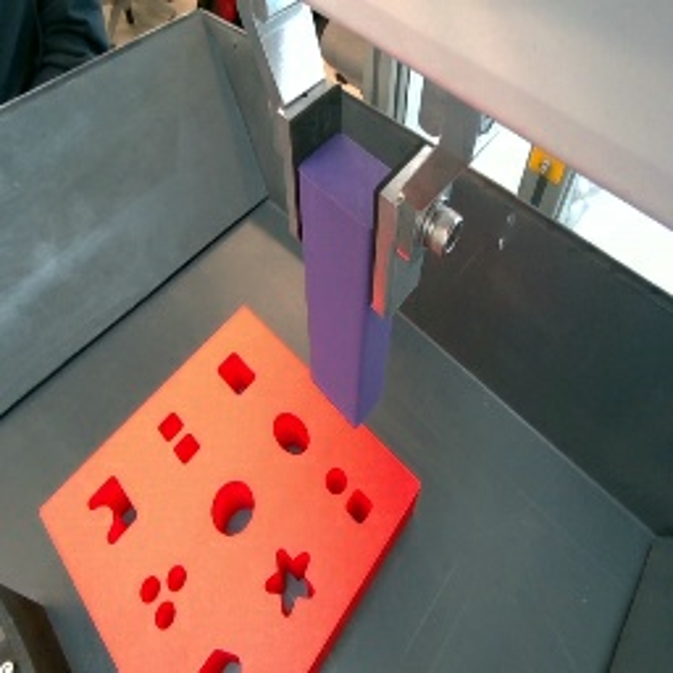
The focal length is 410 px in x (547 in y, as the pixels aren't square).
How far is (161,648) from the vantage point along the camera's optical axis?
28.9 cm

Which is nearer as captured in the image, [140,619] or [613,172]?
[613,172]

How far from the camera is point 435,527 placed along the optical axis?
374 mm

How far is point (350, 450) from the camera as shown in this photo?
0.358 m

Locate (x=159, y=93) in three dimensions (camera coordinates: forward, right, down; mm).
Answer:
(524, -219, -235)

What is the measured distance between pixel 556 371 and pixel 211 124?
0.476 meters

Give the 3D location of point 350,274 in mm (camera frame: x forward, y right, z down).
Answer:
(139, 7, -16)

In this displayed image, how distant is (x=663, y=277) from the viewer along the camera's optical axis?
46.5cm

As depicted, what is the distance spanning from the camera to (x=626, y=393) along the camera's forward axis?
34.0 cm

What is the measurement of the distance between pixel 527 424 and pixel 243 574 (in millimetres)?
299

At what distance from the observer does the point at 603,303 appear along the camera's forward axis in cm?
33.1

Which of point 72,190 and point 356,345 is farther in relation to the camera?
point 72,190

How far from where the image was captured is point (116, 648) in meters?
0.289

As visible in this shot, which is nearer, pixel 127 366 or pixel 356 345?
pixel 356 345

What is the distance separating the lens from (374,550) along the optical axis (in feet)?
1.044

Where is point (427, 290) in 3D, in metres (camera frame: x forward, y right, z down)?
(0.455, 0.109, -0.038)

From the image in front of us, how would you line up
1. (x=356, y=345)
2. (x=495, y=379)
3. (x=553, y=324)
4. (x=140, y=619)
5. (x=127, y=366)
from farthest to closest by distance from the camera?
(x=127, y=366) → (x=495, y=379) → (x=553, y=324) → (x=140, y=619) → (x=356, y=345)

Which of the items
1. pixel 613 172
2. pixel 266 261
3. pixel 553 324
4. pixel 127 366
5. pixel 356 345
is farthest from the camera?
pixel 266 261

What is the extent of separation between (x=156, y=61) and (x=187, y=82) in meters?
0.041

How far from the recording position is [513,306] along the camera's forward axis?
39.0 cm

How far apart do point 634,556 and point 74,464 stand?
53.0 centimetres

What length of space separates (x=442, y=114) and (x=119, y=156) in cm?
50.3

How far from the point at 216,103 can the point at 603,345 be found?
50.5 cm
